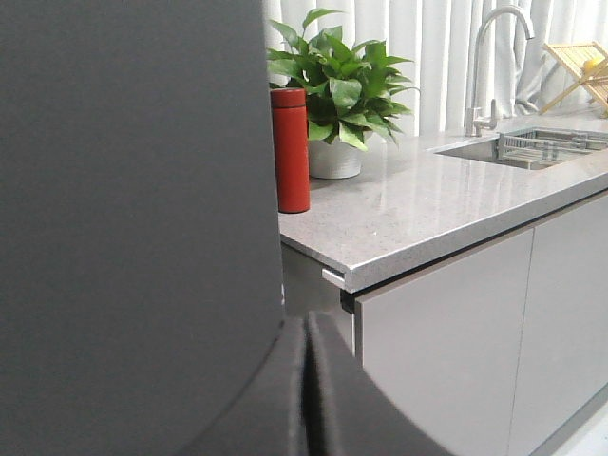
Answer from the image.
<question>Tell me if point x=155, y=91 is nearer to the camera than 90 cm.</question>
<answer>Yes</answer>
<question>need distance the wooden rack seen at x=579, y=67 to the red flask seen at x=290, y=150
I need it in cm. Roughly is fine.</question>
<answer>Approximately 164 cm</answer>
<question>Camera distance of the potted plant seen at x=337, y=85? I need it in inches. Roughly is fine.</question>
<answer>Approximately 39 in</answer>
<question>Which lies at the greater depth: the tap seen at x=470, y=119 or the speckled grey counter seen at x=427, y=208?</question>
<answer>The tap</answer>
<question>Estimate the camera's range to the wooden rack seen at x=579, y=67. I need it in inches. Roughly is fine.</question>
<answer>Approximately 76 in</answer>
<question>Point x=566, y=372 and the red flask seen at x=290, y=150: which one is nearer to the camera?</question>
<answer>The red flask seen at x=290, y=150</answer>
